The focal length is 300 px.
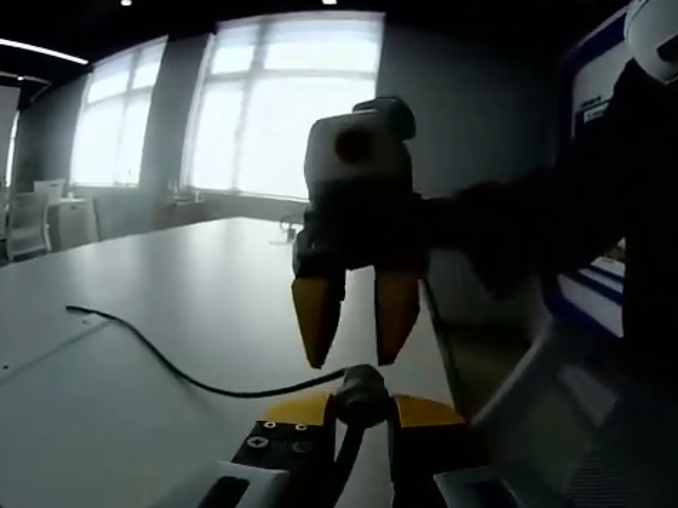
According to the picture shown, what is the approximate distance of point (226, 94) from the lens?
260.5 centimetres

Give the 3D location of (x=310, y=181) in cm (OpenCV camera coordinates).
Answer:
(-2.1, -5.2, 21.2)

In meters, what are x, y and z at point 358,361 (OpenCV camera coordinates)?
(0.030, 0.168, 0.450)

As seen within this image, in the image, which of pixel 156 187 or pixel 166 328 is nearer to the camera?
pixel 166 328

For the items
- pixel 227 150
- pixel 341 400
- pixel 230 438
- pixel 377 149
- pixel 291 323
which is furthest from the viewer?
pixel 227 150

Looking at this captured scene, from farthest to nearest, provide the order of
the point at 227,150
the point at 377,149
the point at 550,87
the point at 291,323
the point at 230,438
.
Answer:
the point at 227,150, the point at 550,87, the point at 291,323, the point at 230,438, the point at 377,149

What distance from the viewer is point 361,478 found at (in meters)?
0.227

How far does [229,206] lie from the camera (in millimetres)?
2681

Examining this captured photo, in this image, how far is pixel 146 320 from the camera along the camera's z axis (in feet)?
1.509

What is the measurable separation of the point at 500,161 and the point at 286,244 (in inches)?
70.86

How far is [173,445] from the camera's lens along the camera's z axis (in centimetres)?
22.4

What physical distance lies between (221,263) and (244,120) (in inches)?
87.39

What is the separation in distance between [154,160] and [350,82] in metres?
2.249

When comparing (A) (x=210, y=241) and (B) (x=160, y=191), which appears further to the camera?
(B) (x=160, y=191)

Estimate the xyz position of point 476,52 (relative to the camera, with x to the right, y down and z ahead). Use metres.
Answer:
(1.116, -1.721, 1.936)

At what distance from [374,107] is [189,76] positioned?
3426 millimetres

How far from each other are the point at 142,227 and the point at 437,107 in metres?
2.320

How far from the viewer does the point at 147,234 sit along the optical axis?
1.152 meters

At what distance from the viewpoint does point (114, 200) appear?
59.60 inches

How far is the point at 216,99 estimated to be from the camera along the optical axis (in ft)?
8.649

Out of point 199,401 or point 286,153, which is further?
point 286,153

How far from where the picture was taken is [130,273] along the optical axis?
2.207 ft

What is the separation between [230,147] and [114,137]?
6.593 feet
